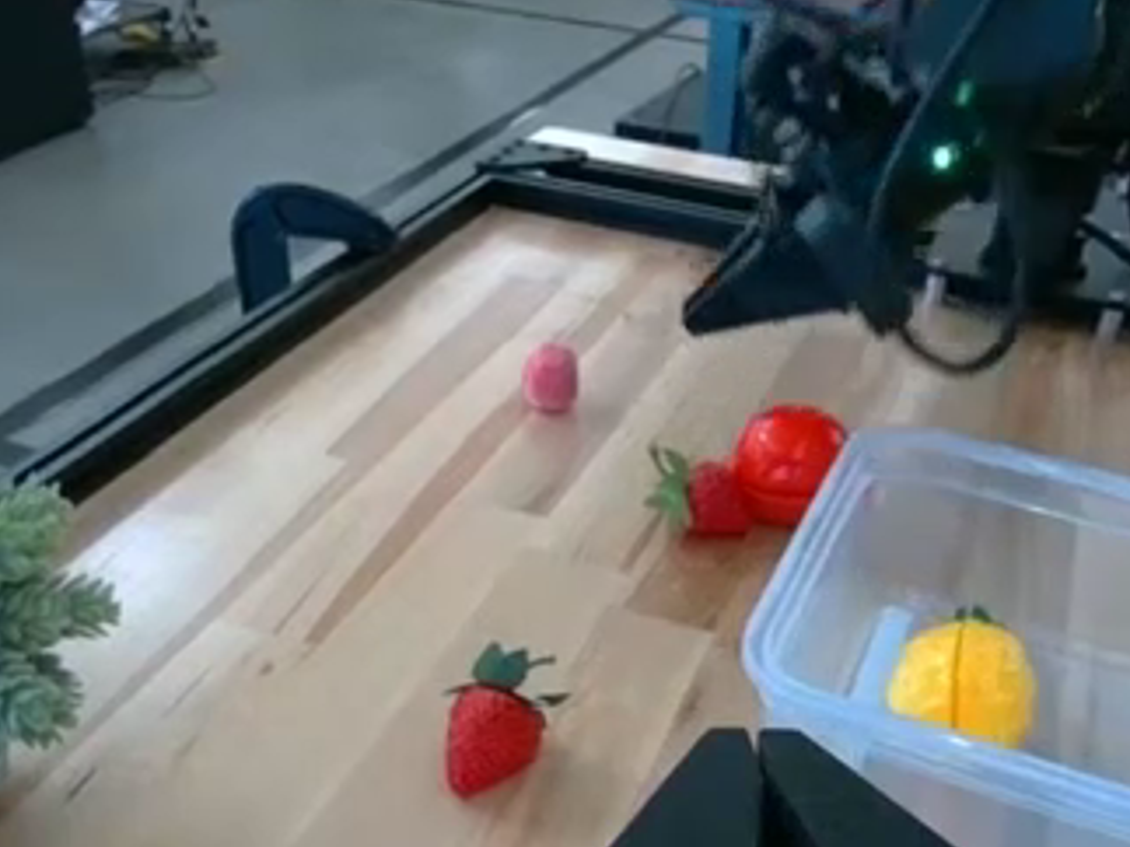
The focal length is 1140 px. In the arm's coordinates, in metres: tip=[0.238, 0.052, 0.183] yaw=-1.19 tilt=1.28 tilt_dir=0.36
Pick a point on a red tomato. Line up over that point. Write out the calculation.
Red tomato: at (788, 460)
Spot straight below the gripper: below the image
Error right in the image ≈ 0.049 m
Error up in the image ≈ 0.345 m
Image right, in the arm's axes = (cos(yaw), sin(yaw)) = (cos(-1.19), sin(-1.19)) = (0.372, -0.928)
Image up, in the arm's axes = (-sin(yaw), cos(yaw)) = (0.928, 0.372)
Move = error right × image right + error up × image up = 0.049 × (0.372, -0.928) + 0.345 × (0.928, 0.372) = (0.338, 0.083) m
Target = tip + move = (0.238, 0.052) + (0.338, 0.083) = (0.576, 0.135) m
Length of the move = √(0.338² + 0.083²) = 0.348 m
Lined up before the move (within 0.02 m)? 0.348 ≥ 0.02, so no
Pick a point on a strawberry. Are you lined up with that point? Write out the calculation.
Strawberry: at (687, 495)
Spot straight below the gripper: below the image
Error right in the image ≈ 0.007 m
Error up in the image ≈ 0.346 m
Image right, in the arm's axes = (cos(yaw), sin(yaw)) = (cos(-1.19), sin(-1.19)) = (0.372, -0.928)
Image up, in the arm's axes = (-sin(yaw), cos(yaw)) = (0.928, 0.372)
Move = error right × image right + error up × image up = 0.007 × (0.372, -0.928) + 0.346 × (0.928, 0.372) = (0.324, 0.122) m
Target = tip + move = (0.238, 0.052) + (0.324, 0.122) = (0.562, 0.174) m
Length of the move = √(0.324² + 0.122²) = 0.346 m
Lined up (within 0.02 m)? 0.346 ≥ 0.02, so no
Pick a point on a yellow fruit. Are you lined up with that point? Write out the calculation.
Yellow fruit: at (963, 680)
Spot straight below the gripper: below the image
Error right in the image ≈ 0.095 m
Error up in the image ≈ 0.205 m
Image right, in the arm's axes = (cos(yaw), sin(yaw)) = (cos(-1.19), sin(-1.19)) = (0.372, -0.928)
Image up, in the arm's axes = (-sin(yaw), cos(yaw)) = (0.928, 0.372)
Move = error right × image right + error up × image up = 0.095 × (0.372, -0.928) + 0.205 × (0.928, 0.372) = (0.226, -0.012) m
Target = tip + move = (0.238, 0.052) + (0.226, -0.012) = (0.464, 0.040) m
Length of the move = √(0.226² + (-0.012)²) = 0.226 m
Lined up (within 0.02 m)? 0.226 ≥ 0.02, so no
